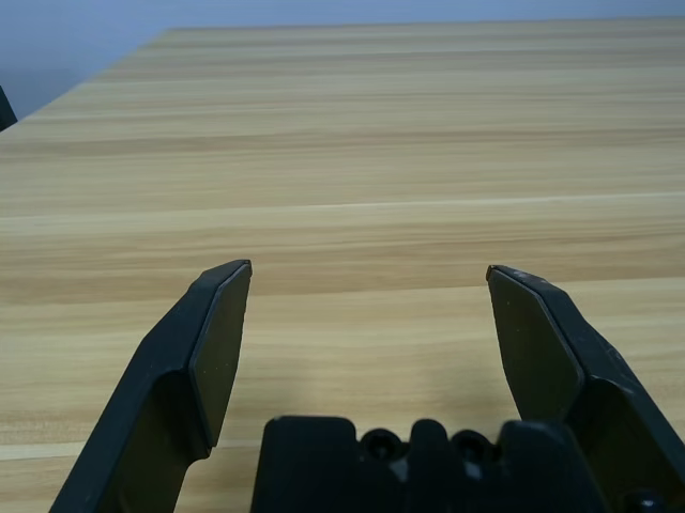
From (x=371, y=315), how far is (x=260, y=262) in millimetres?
71

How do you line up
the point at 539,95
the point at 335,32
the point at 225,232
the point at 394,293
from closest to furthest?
the point at 394,293 → the point at 225,232 → the point at 539,95 → the point at 335,32

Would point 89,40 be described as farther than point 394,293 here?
Yes

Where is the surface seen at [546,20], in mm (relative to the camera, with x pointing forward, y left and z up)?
(781, -378, 444)

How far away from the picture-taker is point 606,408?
76 millimetres

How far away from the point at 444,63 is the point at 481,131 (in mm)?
257

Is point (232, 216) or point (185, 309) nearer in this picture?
point (185, 309)

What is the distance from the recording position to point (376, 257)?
0.232 meters

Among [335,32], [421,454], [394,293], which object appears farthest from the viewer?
[335,32]

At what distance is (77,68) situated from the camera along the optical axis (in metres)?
0.828

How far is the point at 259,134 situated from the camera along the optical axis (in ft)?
1.270

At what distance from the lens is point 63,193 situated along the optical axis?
29.7 centimetres

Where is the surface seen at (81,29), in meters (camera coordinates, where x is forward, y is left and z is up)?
(0.786, 0.489, 0.431)

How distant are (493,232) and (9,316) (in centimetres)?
25.5

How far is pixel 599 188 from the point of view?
0.955 feet

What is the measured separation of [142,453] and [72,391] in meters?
0.122

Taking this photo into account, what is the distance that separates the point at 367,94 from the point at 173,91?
23.4cm

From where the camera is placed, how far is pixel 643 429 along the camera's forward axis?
0.068m

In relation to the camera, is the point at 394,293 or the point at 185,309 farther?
the point at 394,293

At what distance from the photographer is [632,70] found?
54.1 centimetres

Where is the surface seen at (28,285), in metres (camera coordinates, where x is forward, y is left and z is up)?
(0.215, 0.161, -0.014)

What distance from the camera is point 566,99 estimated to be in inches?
17.95
